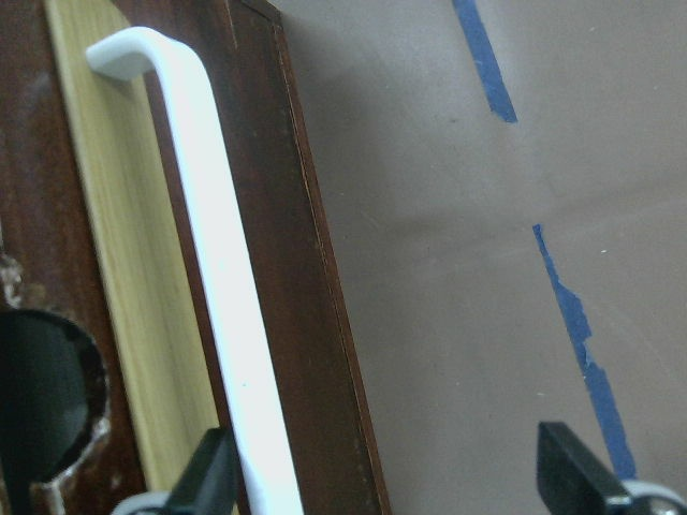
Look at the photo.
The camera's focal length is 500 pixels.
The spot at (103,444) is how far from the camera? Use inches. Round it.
about 5 inches

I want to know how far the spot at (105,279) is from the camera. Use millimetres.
about 131 millimetres

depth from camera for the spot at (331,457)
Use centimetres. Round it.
about 25 centimetres

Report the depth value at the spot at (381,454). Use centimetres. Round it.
about 29 centimetres

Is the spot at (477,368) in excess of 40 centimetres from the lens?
no

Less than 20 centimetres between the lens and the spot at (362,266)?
no

